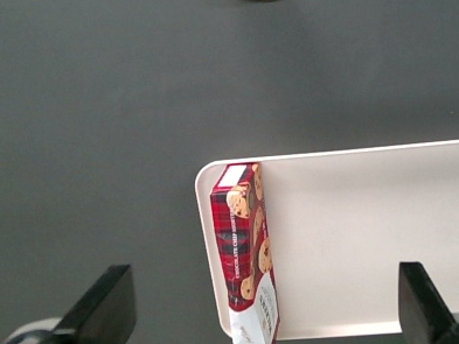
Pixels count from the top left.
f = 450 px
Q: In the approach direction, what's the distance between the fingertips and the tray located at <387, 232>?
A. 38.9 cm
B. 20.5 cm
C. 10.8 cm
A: A
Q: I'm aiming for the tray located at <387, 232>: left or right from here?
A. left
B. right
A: B
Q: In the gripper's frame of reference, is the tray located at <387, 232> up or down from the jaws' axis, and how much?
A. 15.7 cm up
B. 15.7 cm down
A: B
